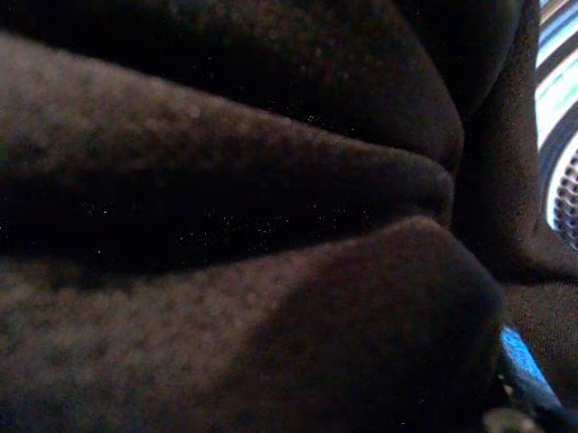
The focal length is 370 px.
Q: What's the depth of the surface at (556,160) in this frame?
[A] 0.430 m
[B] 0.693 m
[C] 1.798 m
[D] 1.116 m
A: A
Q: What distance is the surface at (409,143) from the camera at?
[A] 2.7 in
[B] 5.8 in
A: A
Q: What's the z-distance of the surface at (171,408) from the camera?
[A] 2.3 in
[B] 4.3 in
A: A
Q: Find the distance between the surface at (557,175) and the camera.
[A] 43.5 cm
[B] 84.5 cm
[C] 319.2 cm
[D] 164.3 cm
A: A
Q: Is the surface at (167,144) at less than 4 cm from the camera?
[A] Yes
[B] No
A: B
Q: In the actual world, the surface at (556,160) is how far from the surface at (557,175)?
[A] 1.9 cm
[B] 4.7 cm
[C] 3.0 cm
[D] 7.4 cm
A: A
